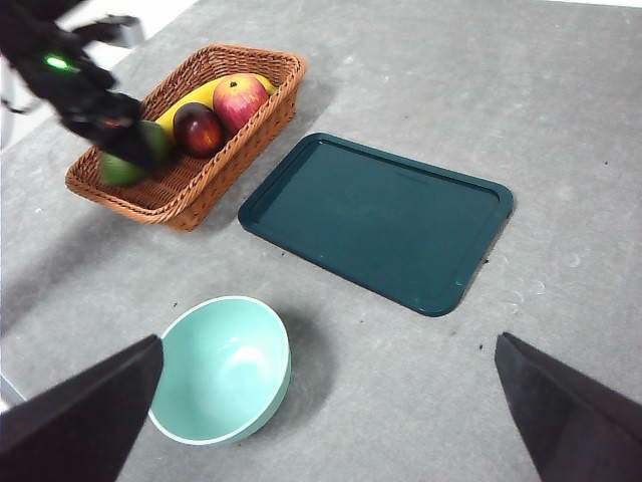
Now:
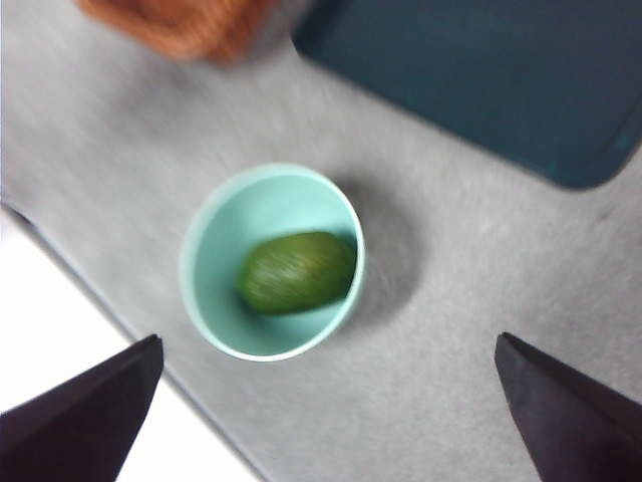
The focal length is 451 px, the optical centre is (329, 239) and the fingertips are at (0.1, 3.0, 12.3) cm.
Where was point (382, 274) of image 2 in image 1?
[303, 385]
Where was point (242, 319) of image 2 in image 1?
[184, 413]
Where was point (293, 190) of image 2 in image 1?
[237, 315]
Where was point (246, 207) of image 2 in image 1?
[199, 329]
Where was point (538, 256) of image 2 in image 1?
[413, 363]
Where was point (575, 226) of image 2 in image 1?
[435, 340]
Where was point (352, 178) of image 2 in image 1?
[281, 312]
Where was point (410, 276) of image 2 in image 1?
[324, 385]
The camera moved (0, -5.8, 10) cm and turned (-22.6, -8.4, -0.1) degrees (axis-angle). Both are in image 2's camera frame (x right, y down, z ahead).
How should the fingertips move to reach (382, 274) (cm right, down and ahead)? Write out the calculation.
Same point in image 1: (303, 385)
Lens distortion: small
With the camera's turn undone = (303, 385) rotated by (22.6, 8.4, 0.1) degrees = (370, 202)
Parallax in y = 202 − 274 = -72 px
Pixels from centre = 202 − 239 = -37 px
Depth = (focal length × move down − pixels from centre × move ahead) ÷ parallax = (451 × (-5.8) − (-37) × 10) ÷ (-72) = (-2615.8 − (-370)) ÷ (-72) = -2245.8 ÷ (-72) = 31.2 cm
Right of the camera = (x − centre x) × depth ÷ focal length = (382 − 329) × 31.2 ÷ 451 = 3.7 cm
Down from the camera = (y − centre y) × depth ÷ focal length = (274 − 239) × 31.2 ÷ 451 = 2.4 cm
From the fingertips = (right, down, depth) − fingertips = (3.7, 2.4, 31.2) − (0.1, 3.0, 12.3) = (3.6, -0.6, 18.9) cm
Between the fingers? no
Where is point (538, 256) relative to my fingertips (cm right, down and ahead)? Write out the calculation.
Same point in image 1: (413, 363)
Lens distortion: small
With the camera's turn undone = (413, 363) rotated by (22.6, 8.4, 0.1) degrees = (481, 183)
Parallax in y = 183 − 256 = -73 px
Pixels from centre = 183 − 239 = -56 px
Depth = (focal length × move down − pixels from centre × move ahead) ÷ parallax = (451 × (-5.8) − (-56) × 10) ÷ (-73) = (-2615.8 − (-560)) ÷ (-73) = -2055.8 ÷ (-73) = 28.2 cm
Right of the camera = (x − centre x) × depth ÷ focal length = (538 − 329) × 28.2 ÷ 451 = 13.1 cm
Down from the camera = (y − centre y) × depth ÷ focal length = (256 − 239) × 28.2 ÷ 451 = 1.1 cm
From the fingertips = (right, down, depth) − fingertips = (13.1, 1.1, 28.2) − (0.1, 3.0, 12.3) = (13.0, -1.9, 15.9) cm
Between the fingers? no
